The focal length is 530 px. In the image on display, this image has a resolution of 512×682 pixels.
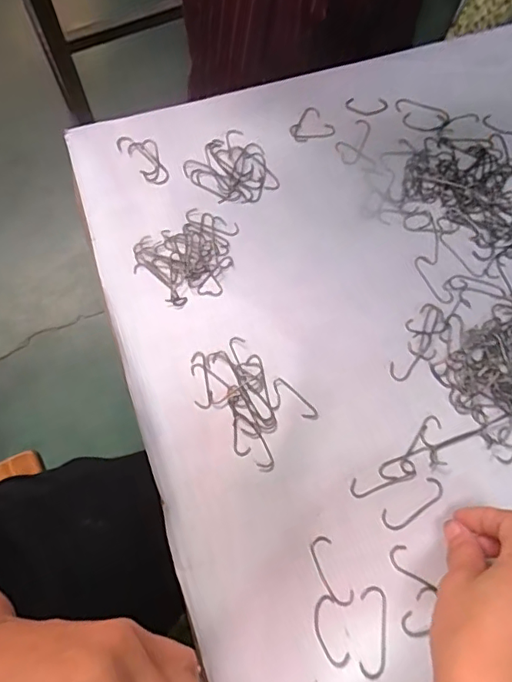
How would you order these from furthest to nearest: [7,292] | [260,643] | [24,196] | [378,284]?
[24,196], [7,292], [378,284], [260,643]

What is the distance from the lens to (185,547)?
1.078 ft

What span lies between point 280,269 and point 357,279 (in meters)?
0.058

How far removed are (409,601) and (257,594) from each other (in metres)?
0.094

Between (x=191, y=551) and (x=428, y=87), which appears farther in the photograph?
(x=428, y=87)

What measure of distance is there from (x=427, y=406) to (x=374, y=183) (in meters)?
0.186

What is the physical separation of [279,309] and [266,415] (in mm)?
80

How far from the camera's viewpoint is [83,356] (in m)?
1.143

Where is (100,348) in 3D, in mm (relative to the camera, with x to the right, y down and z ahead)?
(-341, 16, 1149)

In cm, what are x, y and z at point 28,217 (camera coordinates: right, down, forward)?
(-59.6, -32.3, 137.2)

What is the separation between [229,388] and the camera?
1.194 feet

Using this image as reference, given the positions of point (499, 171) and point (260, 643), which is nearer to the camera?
point (260, 643)

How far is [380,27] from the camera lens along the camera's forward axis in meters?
0.556

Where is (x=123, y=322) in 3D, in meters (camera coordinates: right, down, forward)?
(-0.095, -0.013, 0.376)

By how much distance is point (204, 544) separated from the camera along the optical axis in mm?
330

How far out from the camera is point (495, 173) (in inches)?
17.00

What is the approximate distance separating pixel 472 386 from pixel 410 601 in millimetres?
149

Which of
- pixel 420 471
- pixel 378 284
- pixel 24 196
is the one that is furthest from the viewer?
pixel 24 196

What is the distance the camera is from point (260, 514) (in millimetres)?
338

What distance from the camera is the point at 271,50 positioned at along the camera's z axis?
1.575 ft

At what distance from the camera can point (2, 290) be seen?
3.991 ft

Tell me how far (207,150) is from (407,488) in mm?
302

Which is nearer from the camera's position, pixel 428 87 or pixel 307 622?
pixel 307 622
